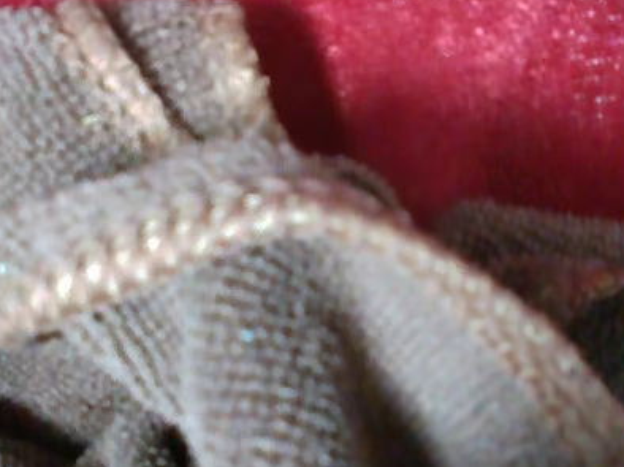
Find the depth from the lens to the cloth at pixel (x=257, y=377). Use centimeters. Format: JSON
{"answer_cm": 8.0}

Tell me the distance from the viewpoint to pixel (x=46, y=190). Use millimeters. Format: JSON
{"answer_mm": 96}

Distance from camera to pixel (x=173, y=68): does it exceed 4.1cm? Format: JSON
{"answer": true}

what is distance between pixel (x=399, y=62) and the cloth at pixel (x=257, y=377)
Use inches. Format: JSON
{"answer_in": 1.7}

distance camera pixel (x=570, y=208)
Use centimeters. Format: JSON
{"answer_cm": 11.5}

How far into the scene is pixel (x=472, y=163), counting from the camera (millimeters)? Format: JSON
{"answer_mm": 113}

